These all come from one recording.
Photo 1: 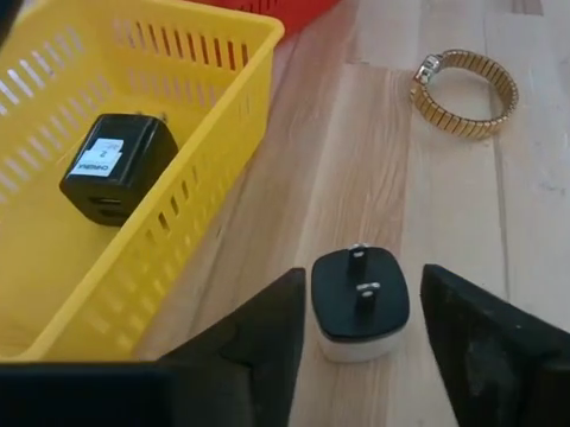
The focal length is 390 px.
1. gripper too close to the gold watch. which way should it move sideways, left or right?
left
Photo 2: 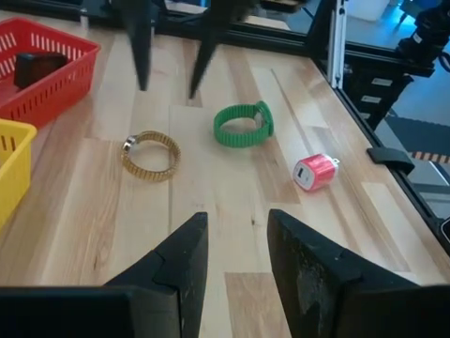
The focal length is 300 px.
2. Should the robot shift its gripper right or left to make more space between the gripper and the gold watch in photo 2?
right
